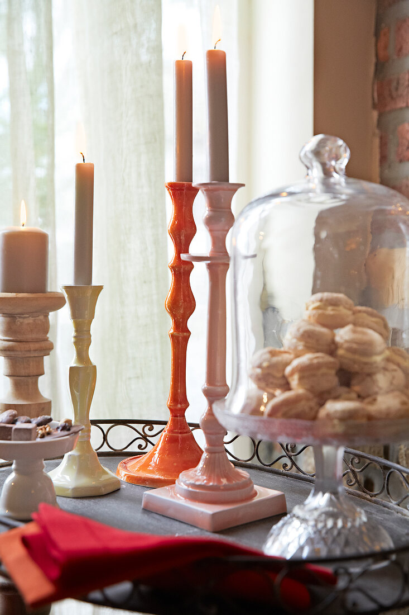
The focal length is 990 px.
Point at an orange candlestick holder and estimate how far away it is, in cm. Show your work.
Location: (181, 312)
Endpoints: (158, 486), (188, 184)
Apparent span = √((188 − 158)² + (486 − 184)²) = 303 px
Physical span ≈ 32.0 cm
Distance = focal length × physical span ÷ apparent span = 990 × 32.0 ÷ 303 = 104.6 cm
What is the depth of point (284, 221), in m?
1.009
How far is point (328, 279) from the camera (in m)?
1.049
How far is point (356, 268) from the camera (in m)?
1.035
